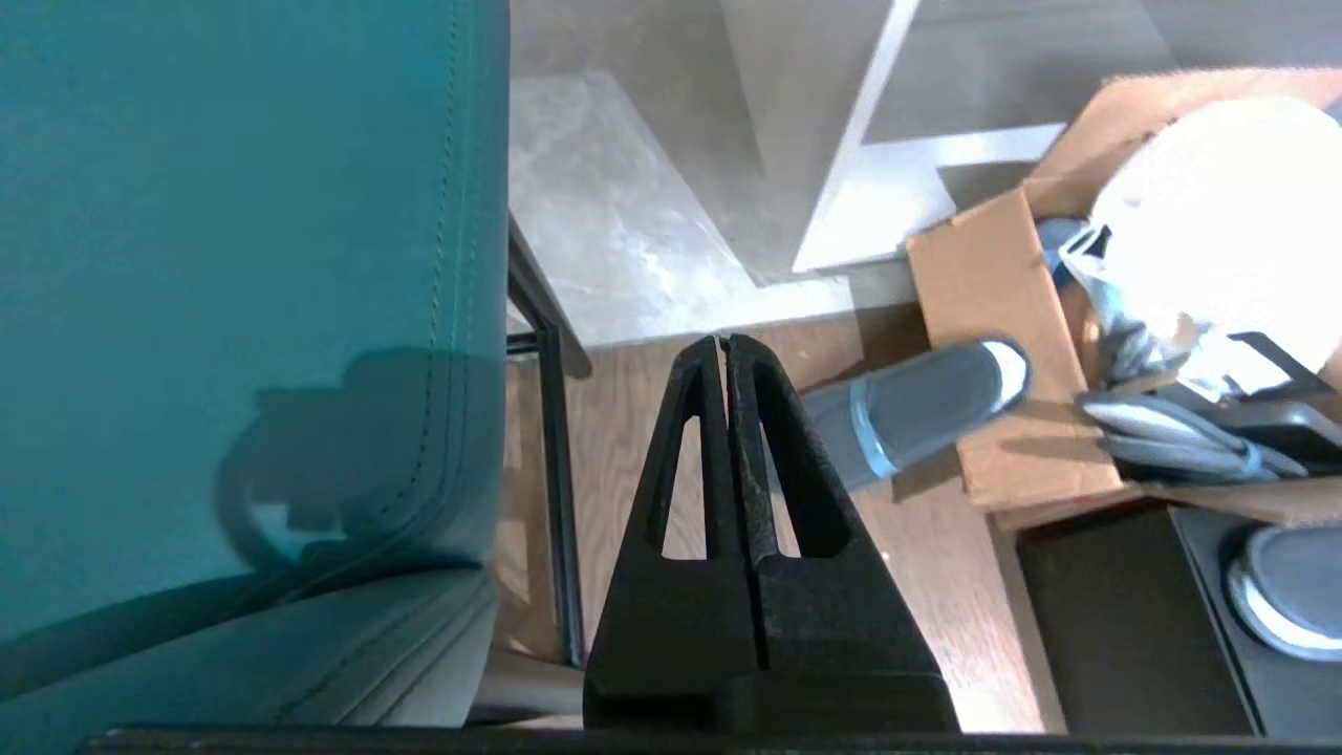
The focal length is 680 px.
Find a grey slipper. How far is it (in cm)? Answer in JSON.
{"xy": [913, 403], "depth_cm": 63.5}
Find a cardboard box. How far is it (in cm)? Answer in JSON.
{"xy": [994, 277], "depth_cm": 63.3}
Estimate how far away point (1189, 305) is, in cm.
57.2
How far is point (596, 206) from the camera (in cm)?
90.3
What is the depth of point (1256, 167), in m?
0.54
